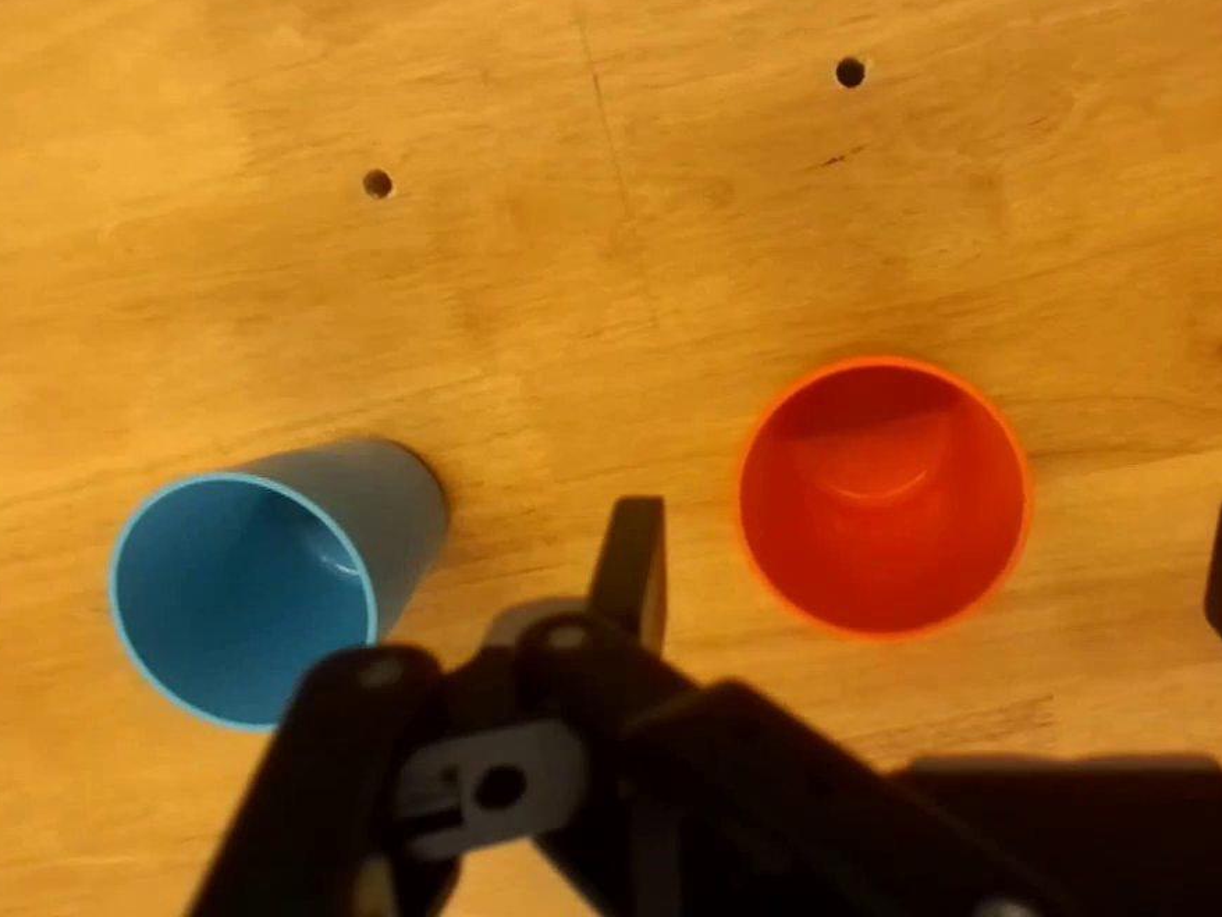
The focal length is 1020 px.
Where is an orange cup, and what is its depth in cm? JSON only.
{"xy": [883, 507], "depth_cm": 34.9}
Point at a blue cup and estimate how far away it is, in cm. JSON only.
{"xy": [242, 596], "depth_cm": 33.8}
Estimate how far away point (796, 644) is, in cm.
36.7
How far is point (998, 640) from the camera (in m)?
0.360
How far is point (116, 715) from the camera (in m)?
0.399
